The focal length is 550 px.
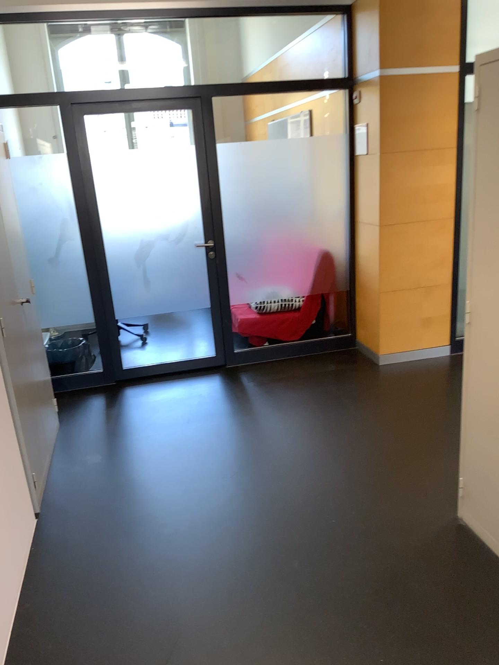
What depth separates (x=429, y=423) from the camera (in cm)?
337

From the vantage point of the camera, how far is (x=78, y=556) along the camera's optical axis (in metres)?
2.39

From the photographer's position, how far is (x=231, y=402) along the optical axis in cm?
384

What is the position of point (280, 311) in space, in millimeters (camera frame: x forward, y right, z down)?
(4609, 270, -112)

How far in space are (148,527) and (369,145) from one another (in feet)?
9.39

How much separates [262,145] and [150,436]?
7.55 ft

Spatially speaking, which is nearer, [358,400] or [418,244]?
[358,400]

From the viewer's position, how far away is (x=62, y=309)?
4160 millimetres

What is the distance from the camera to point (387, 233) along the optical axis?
4.04 meters

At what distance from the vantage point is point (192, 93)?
12.9ft

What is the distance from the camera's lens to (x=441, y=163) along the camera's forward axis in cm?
402

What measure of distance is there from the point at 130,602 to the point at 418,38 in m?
3.75

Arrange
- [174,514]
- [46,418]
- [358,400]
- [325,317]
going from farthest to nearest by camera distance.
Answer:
[325,317]
[358,400]
[46,418]
[174,514]

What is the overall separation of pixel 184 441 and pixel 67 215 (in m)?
1.87

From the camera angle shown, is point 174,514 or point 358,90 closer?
point 174,514

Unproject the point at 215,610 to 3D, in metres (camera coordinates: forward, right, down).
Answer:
(2.05, -0.12, 1.06)

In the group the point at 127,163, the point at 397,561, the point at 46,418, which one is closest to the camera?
the point at 397,561

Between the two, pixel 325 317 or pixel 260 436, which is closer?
pixel 260 436

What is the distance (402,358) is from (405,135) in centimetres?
167

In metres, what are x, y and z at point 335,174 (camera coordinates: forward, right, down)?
(4.36, 0.69, -1.19)

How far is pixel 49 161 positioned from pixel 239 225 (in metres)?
1.45

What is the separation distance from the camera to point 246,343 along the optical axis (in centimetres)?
464

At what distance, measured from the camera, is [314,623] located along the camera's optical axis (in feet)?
6.44
